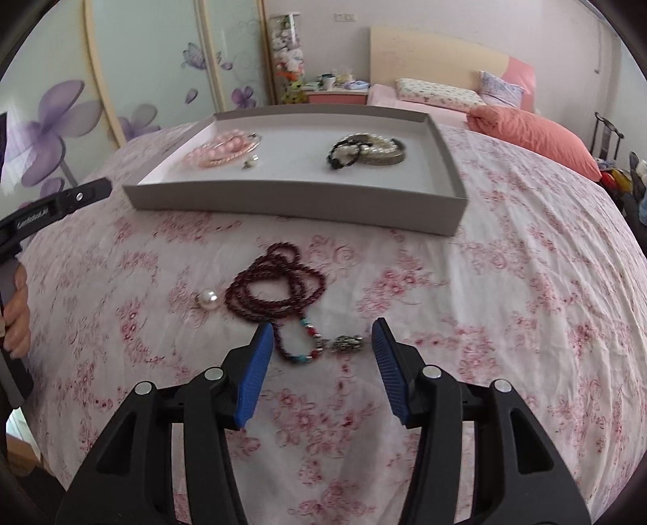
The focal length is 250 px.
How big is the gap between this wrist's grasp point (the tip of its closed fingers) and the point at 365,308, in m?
0.026

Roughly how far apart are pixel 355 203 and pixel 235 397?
13.5 centimetres

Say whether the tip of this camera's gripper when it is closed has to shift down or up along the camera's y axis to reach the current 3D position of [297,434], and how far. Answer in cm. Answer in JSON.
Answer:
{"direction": "down", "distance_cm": 4.4}

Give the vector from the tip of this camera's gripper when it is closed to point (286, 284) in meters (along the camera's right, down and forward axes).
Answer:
(-0.023, -0.023, 0.021)

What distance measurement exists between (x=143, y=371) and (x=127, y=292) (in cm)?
7.3

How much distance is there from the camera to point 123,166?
0.335 m

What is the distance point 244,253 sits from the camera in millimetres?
169

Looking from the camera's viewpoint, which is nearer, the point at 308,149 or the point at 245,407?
the point at 245,407

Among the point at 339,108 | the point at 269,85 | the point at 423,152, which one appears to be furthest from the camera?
the point at 269,85

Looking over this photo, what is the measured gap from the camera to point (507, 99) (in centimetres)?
125.2

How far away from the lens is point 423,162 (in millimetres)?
234

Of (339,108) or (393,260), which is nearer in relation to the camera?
(393,260)

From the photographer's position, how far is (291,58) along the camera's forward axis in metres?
1.484

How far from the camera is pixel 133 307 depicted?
0.143 m

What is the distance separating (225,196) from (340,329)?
0.133 meters

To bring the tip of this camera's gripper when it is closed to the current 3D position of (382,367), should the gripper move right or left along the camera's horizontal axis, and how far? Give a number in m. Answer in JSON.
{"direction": "right", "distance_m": 0.024}

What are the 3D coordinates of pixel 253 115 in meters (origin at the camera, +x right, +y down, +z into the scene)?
(-0.103, -0.220, 0.318)

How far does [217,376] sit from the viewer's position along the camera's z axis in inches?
2.83

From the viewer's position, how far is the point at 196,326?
0.134 m

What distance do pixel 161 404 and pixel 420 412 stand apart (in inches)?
3.28

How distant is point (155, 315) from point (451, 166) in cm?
25.3

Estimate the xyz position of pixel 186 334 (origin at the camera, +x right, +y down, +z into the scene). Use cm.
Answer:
(-8.2, 4.4, 13.0)

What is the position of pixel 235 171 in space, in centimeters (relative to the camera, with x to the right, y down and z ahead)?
(-9.3, -9.7, 24.4)

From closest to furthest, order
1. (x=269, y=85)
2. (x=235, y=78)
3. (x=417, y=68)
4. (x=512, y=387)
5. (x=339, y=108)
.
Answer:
(x=512, y=387) < (x=339, y=108) < (x=235, y=78) < (x=417, y=68) < (x=269, y=85)

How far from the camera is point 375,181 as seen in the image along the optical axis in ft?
0.703

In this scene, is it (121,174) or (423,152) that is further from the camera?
(121,174)

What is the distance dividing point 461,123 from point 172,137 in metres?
1.432
